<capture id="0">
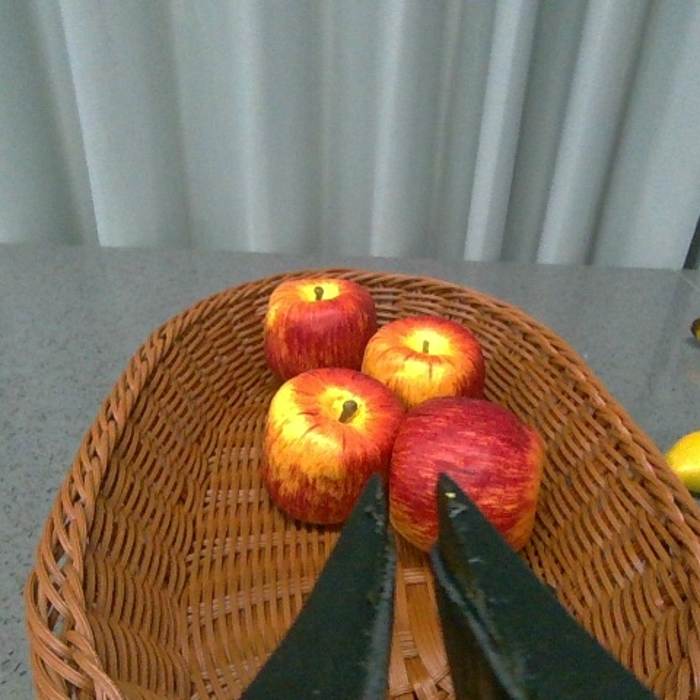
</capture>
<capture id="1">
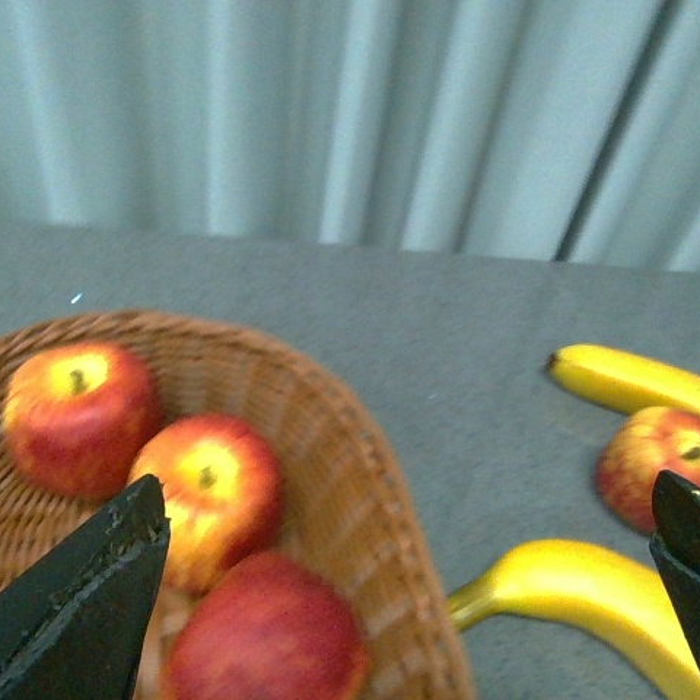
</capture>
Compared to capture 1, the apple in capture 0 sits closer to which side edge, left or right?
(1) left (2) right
(2)
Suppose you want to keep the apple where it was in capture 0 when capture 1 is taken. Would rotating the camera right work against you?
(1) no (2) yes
(2)
